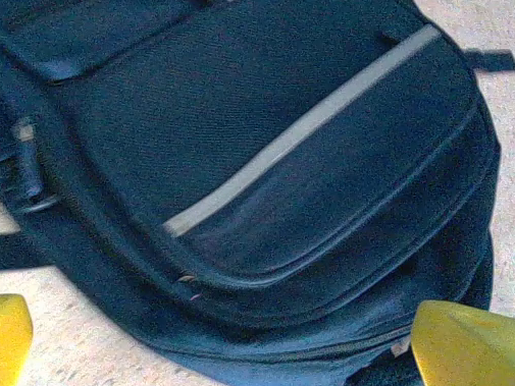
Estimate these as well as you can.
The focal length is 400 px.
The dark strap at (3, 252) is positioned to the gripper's left.
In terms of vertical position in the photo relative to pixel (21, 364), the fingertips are further up.
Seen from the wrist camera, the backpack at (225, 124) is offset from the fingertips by 0.2 centimetres to the right.
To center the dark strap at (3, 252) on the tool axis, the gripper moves 13.3 centimetres to the left and 7.8 centimetres down.
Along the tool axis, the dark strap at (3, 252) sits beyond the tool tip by 12.3 centimetres.
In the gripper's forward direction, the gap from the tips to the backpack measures 13.7 centimetres.
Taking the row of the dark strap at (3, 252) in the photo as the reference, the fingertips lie below it.
